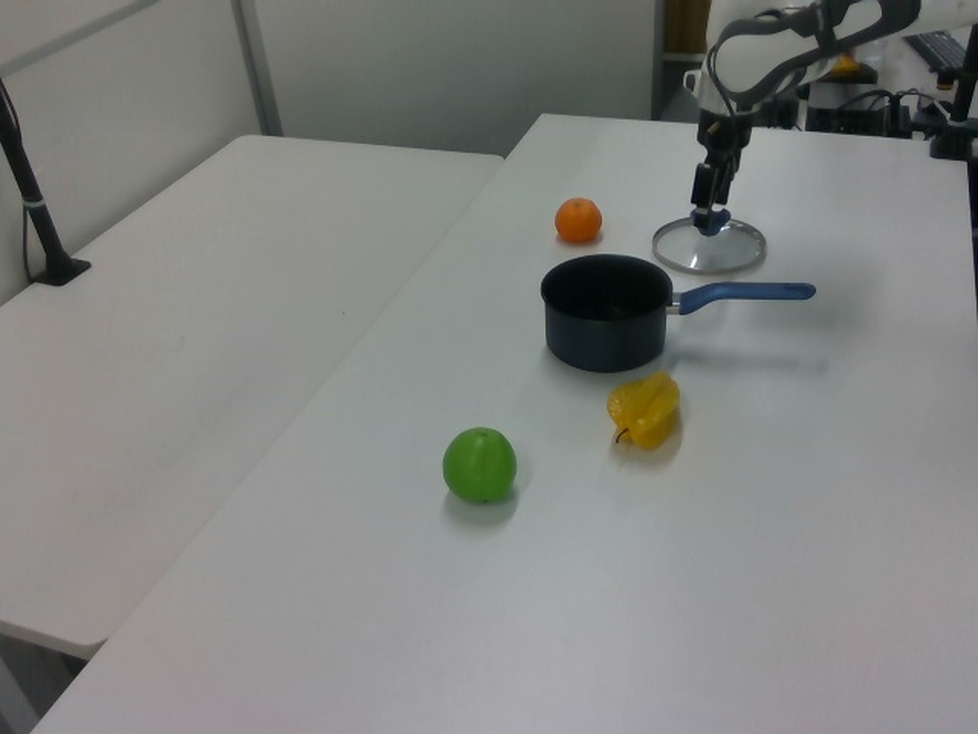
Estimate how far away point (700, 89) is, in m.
1.289
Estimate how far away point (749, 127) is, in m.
1.302
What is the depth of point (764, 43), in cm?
109.4
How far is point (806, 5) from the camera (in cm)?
117.3
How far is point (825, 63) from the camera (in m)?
1.170
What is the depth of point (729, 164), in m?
1.333
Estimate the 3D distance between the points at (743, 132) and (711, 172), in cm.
7.0
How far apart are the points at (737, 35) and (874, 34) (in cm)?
16.3
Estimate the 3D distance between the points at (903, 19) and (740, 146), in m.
0.332
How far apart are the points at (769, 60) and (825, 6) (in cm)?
8.4
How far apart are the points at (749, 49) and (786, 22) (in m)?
0.051
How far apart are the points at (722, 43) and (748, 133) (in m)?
0.197
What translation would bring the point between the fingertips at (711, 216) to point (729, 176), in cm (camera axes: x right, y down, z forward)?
2.5, -5.8, -1.1
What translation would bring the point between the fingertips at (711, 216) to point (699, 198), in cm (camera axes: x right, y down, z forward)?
-3.5, -1.5, -7.1
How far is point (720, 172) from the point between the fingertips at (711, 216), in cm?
9.2
